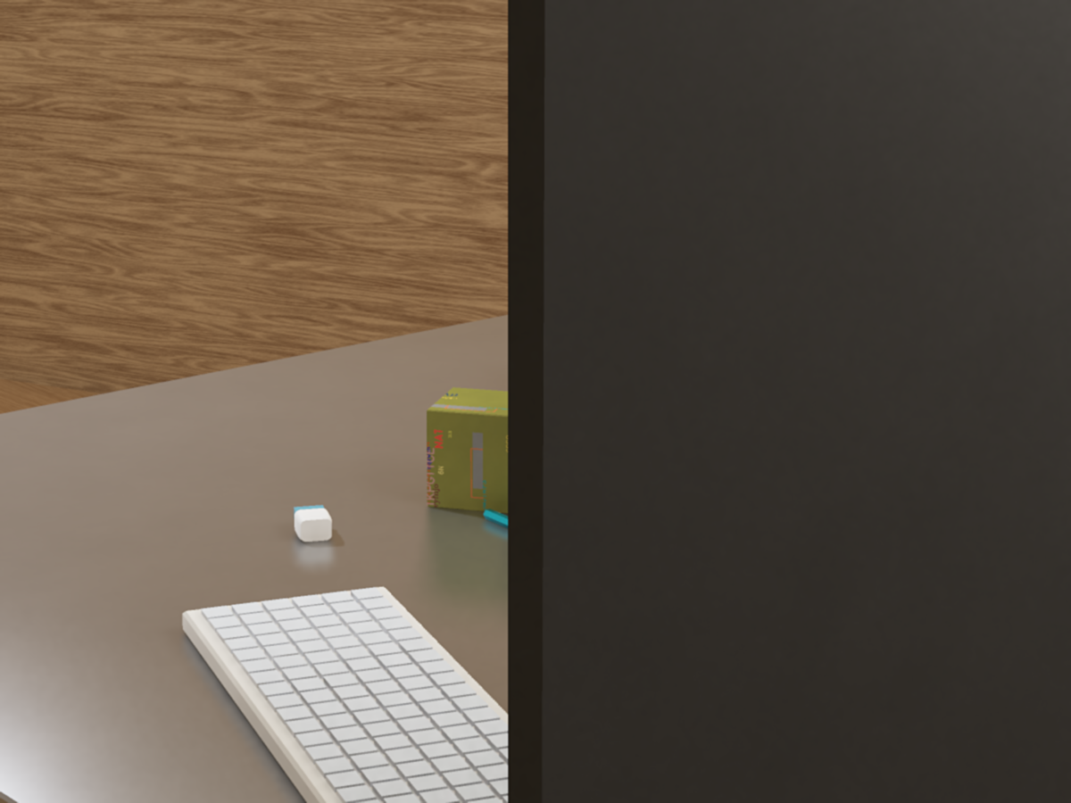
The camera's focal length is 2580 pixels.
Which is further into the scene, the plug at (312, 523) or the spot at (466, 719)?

plug at (312, 523)

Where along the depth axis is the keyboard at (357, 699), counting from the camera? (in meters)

1.43

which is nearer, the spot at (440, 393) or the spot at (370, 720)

spot at (370, 720)

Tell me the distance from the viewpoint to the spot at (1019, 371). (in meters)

1.11

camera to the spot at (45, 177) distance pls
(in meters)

5.08

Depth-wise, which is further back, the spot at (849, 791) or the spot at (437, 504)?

spot at (437, 504)

